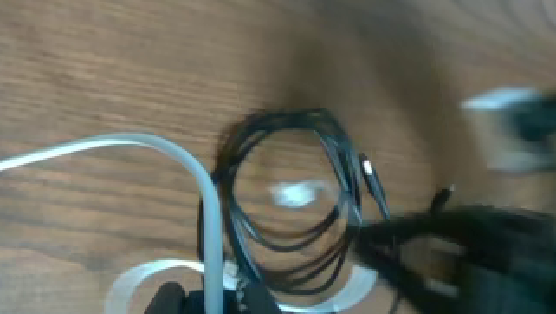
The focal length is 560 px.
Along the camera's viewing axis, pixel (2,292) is 31.5 cm out.
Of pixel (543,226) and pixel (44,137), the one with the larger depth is pixel (44,137).
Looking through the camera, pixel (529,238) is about 27.2 cm away.
